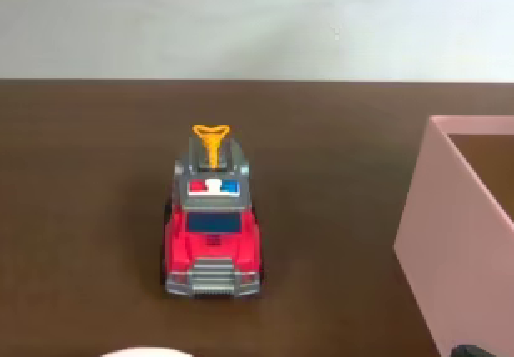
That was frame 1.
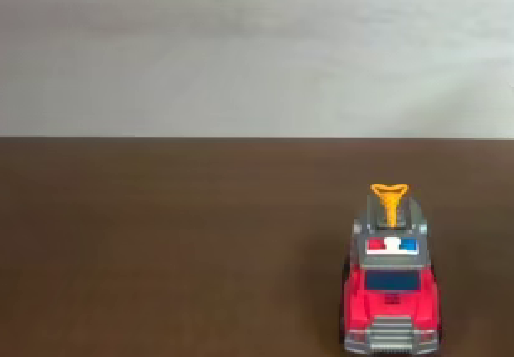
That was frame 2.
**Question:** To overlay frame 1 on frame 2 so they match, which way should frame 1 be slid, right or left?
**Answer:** Right

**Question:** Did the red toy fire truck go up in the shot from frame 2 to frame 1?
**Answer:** Yes

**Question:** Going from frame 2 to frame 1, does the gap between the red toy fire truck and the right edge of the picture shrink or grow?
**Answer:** Grow

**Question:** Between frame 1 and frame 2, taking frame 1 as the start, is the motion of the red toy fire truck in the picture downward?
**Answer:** Yes

